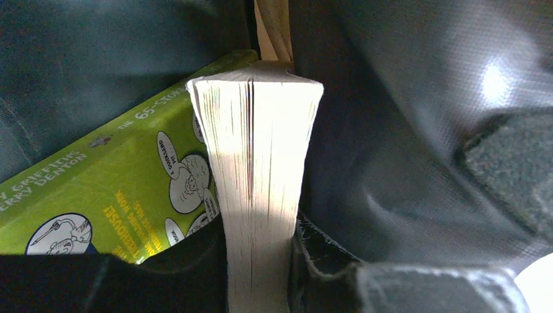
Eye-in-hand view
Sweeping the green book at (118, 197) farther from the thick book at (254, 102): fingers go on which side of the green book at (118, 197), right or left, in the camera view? Right.
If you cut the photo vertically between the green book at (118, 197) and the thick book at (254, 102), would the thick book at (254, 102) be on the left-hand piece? No.
